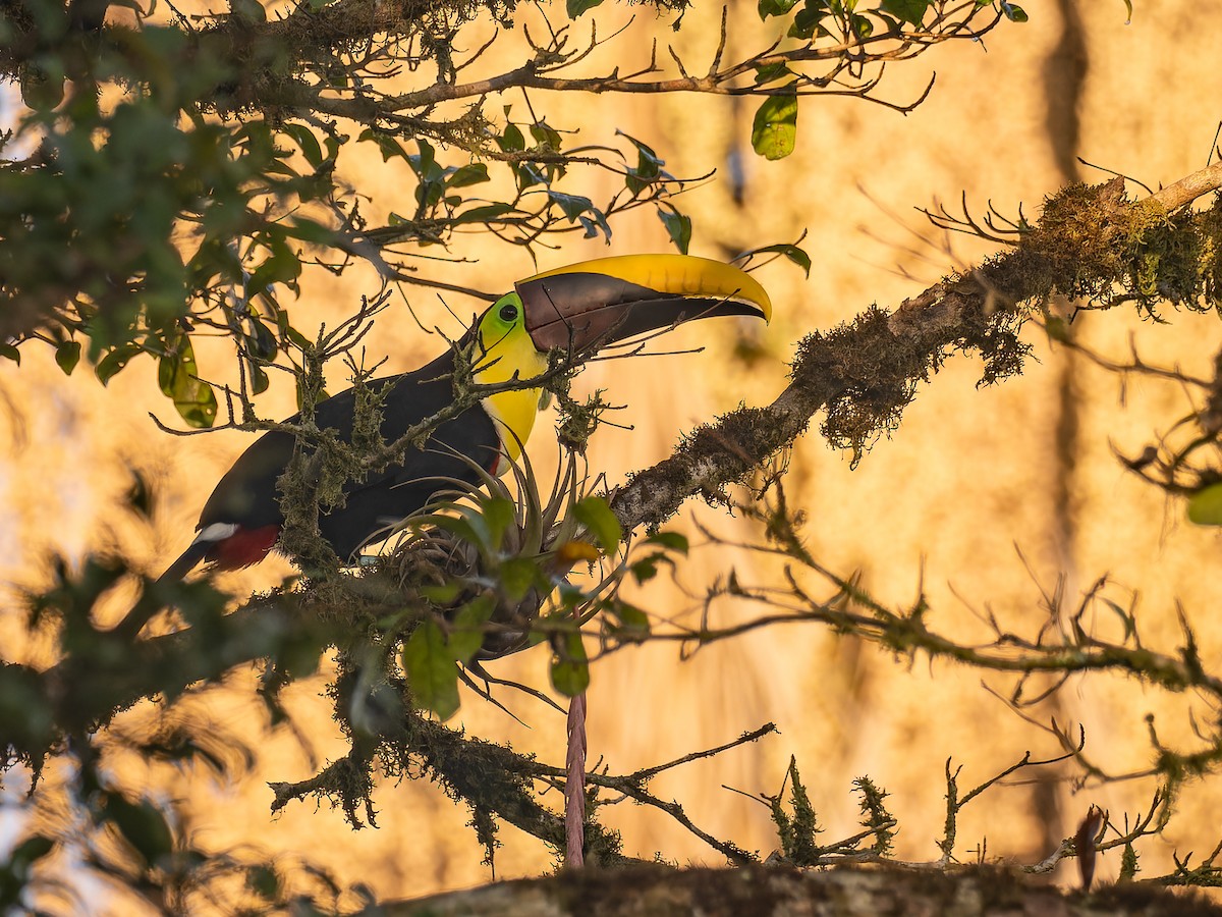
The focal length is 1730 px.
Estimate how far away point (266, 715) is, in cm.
81.2
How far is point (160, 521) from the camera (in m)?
0.81
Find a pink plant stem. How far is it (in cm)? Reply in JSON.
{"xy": [575, 784], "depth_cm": 108.4}
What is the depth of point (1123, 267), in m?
1.33
